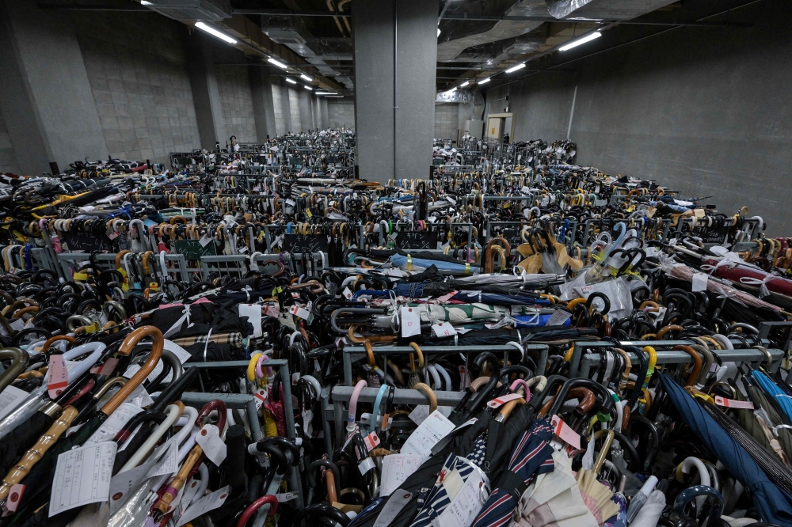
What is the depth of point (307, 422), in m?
2.068
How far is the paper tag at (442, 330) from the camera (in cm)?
225.2
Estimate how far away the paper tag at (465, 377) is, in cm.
227.1
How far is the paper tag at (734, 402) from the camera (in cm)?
179.2
